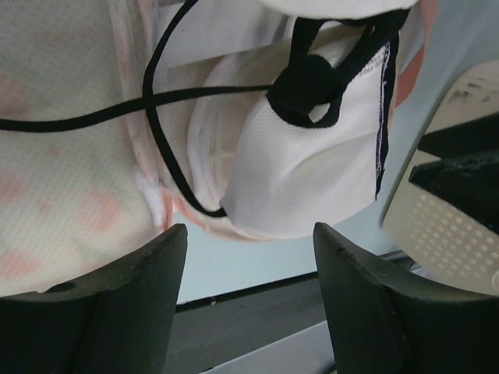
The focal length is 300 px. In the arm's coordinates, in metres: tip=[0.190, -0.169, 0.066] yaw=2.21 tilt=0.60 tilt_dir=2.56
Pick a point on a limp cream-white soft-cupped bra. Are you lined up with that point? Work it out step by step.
Limp cream-white soft-cupped bra: pixel (304, 179)
Spot straight below the gripper: (235, 207)
Offset right in the image ≈ 0.044 m
Offset up in the image ≈ 0.001 m
Image right, in the arm's axes = (cos(yaw), sin(yaw)) = (cos(2.21), sin(2.21)) = (-0.597, 0.803)
Image up, in the arm's axes = (-sin(yaw), cos(yaw)) = (-0.803, -0.597)
Move = offset right * image right + offset up * image up = 0.044 * (-0.597, 0.803) + 0.001 * (-0.803, -0.597) = (-0.027, 0.035) m
New position = tip + move = (0.190, -0.169) + (-0.027, 0.035) = (0.163, -0.134) m
Distance to move = sqrt((-0.027)^2 + 0.035^2) = 0.044 m
Lined up (within 0.02 m)? 0.044 >= 0.02, so no
